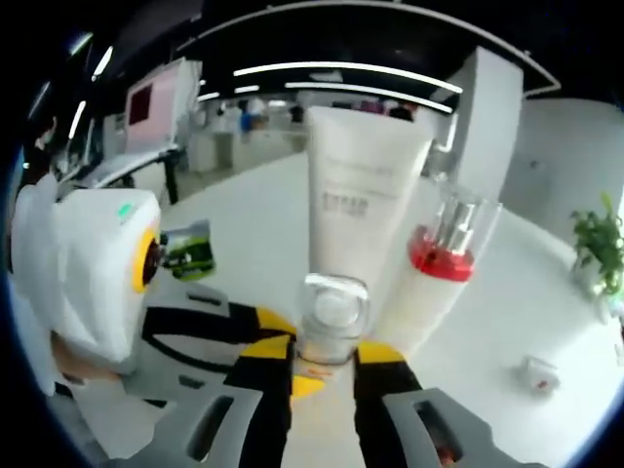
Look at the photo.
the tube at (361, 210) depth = 0.10m.
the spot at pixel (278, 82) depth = 3.15m.
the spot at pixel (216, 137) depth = 2.56m.
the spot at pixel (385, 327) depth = 0.13m.
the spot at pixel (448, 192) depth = 0.09m.
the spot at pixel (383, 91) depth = 3.11m.
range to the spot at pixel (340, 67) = 2.95m.
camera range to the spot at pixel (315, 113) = 0.09m.
